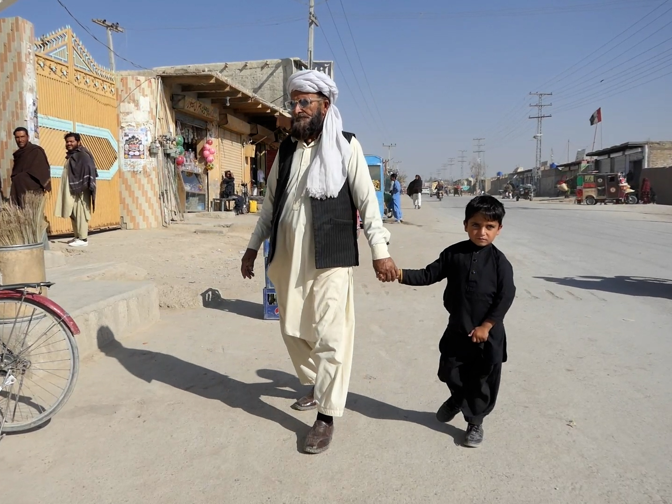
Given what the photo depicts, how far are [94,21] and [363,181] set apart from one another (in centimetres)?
3164

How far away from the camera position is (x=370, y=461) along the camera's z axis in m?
2.61

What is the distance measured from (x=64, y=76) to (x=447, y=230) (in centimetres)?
1051

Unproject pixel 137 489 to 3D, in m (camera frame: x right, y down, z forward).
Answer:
(-0.85, 1.02, 2.28)

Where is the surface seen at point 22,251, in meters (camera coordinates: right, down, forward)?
(-1.94, 0.00, 3.23)

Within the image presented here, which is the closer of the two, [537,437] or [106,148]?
[537,437]

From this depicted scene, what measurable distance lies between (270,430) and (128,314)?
2233mm

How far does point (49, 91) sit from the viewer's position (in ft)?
28.4

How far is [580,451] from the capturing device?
2.74m

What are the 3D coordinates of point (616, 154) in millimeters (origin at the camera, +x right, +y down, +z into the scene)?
(20884, -7286, 42733)

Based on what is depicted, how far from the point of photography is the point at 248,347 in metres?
4.39

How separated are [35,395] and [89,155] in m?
5.80

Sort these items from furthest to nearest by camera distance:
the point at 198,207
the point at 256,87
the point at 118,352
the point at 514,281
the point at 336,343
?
the point at 256,87, the point at 198,207, the point at 514,281, the point at 118,352, the point at 336,343

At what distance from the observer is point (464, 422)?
312 cm

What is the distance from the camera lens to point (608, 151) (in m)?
42.3

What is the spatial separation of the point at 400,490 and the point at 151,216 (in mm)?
10427

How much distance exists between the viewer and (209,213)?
14.9 meters

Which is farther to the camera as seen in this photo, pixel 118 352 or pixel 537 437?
pixel 118 352

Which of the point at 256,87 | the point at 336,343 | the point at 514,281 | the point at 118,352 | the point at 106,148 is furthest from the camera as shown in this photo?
the point at 256,87

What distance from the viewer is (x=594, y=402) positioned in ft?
11.1

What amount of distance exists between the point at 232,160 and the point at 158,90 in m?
6.28

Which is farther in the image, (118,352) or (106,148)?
(106,148)

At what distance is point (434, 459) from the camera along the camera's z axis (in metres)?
2.65
